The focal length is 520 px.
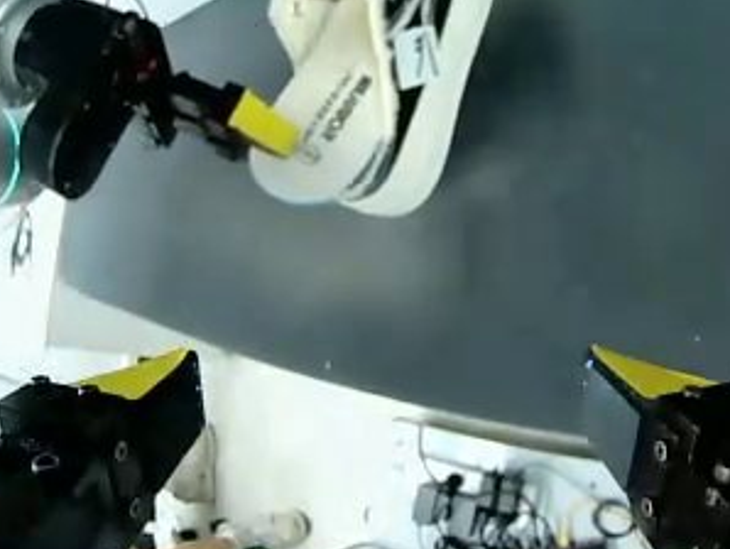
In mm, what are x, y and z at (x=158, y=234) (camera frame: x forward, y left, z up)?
(530, 224, 37)

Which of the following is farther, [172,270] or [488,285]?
[172,270]

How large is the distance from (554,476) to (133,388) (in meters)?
0.924

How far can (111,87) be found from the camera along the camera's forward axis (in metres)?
0.258

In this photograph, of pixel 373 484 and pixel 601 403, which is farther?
pixel 373 484

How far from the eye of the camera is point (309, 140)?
29.5 centimetres

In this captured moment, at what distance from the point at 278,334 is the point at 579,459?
2.253ft

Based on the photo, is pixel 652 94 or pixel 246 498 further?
pixel 246 498

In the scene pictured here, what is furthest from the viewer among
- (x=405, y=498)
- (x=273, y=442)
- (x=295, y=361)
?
(x=273, y=442)

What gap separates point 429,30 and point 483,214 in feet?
0.376

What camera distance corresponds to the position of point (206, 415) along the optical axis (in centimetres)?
161.7

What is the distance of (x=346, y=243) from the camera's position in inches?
14.31

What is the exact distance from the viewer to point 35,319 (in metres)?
1.168

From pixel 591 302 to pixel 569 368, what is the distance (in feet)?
0.123

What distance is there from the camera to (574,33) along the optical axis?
27.3 centimetres

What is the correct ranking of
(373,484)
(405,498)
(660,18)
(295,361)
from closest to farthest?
(660,18), (295,361), (405,498), (373,484)

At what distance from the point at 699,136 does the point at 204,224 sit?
1.356 feet

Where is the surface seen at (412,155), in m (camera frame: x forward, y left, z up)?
(0.291, -0.027, 0.068)

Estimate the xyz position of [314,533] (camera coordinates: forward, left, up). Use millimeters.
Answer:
(1303, 144, -720)

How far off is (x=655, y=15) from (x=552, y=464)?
2.680 ft

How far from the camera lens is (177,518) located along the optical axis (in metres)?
1.695

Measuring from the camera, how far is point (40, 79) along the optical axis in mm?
265

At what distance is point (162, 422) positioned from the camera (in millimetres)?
95
